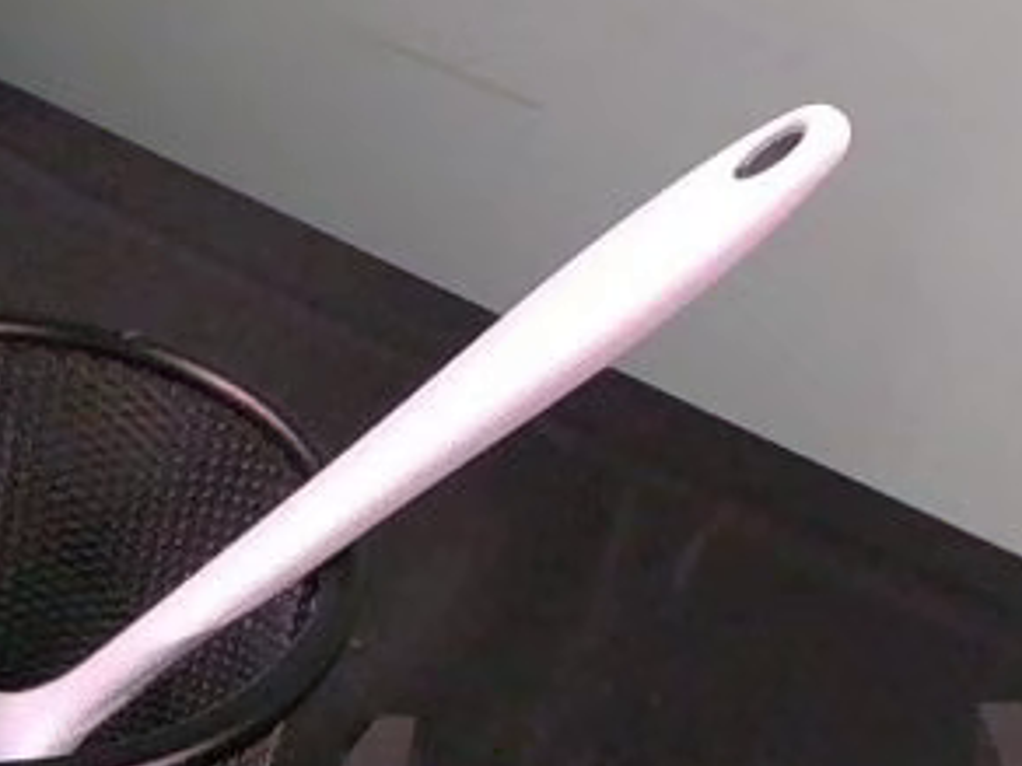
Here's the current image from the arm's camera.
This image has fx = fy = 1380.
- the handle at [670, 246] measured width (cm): 1.1
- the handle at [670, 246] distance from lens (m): 0.176
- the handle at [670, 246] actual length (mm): 129
